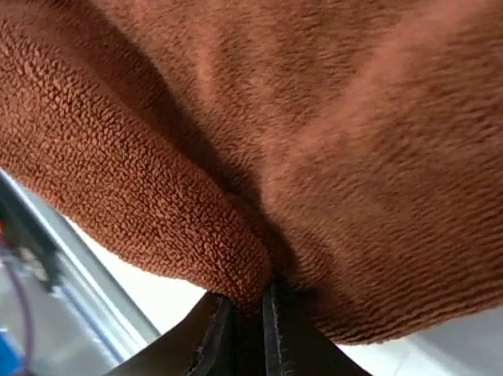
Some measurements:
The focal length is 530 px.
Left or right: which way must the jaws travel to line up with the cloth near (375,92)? The cloth near (375,92)? right.
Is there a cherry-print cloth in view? no
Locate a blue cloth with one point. This image doesn't seem to have a blue cloth in it.
